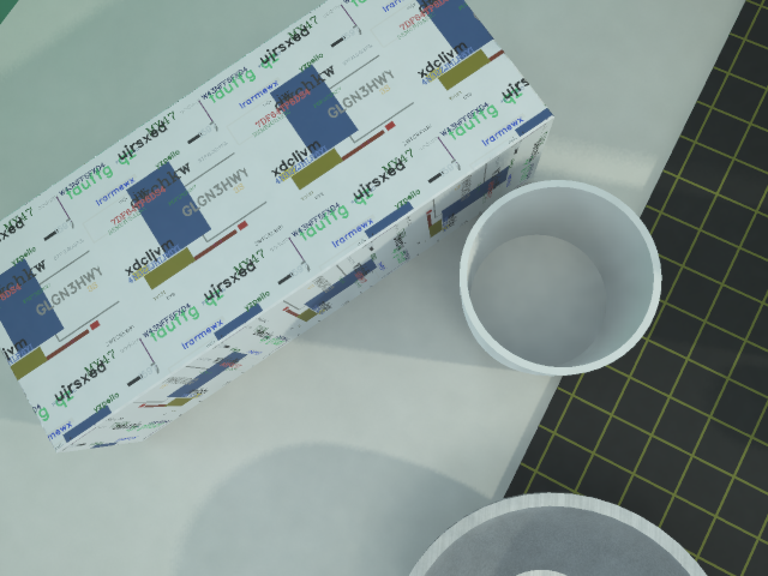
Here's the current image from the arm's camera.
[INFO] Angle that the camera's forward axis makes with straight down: 11 degrees
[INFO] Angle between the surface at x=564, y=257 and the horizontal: 0 degrees
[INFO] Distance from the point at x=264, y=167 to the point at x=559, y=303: 13.9 centimetres
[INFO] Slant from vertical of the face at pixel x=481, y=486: 90 degrees
